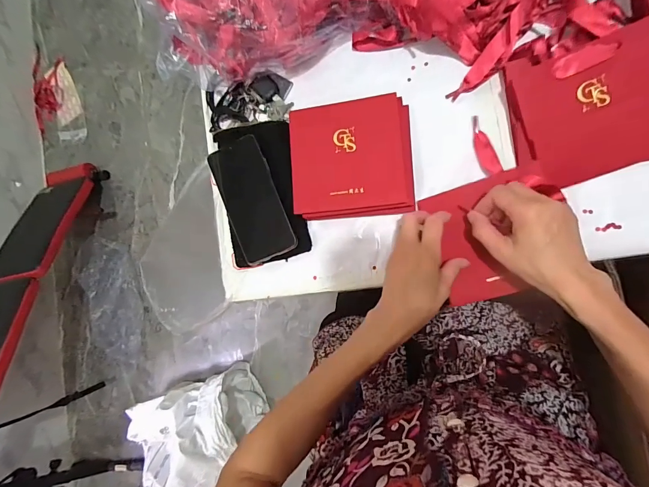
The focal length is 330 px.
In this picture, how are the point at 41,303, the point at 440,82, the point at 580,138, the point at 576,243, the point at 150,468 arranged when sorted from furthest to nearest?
1. the point at 41,303
2. the point at 150,468
3. the point at 440,82
4. the point at 580,138
5. the point at 576,243

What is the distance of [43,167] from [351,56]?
175.5 cm

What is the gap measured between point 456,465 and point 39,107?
2.05m

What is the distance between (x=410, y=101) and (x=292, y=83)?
0.17 meters

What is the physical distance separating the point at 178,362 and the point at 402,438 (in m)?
1.40

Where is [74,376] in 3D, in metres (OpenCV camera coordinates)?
(-1.140, 0.607, 1.524)

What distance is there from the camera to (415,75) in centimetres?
43.9

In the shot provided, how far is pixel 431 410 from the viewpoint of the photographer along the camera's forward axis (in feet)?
0.94

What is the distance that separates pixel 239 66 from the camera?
455mm

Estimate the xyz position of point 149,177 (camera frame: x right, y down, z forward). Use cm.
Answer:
(-78.1, -29.2, 149.0)

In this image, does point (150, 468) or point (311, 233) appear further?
point (150, 468)

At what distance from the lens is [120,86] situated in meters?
1.53

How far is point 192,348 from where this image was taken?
4.619ft

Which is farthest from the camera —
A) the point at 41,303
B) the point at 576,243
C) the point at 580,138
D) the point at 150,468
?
the point at 41,303

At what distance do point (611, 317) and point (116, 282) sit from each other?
1.63 m

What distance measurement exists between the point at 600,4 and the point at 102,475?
2.09 metres

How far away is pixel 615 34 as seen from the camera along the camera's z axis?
346mm

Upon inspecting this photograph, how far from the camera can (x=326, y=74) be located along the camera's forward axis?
471 mm

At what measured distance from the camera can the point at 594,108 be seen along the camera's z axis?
366 millimetres

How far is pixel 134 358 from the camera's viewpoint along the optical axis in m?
1.47

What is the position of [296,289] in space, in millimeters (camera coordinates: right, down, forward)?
(-39, 63, 463)

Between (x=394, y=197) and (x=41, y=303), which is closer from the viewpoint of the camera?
(x=394, y=197)

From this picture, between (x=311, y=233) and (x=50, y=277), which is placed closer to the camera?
(x=311, y=233)
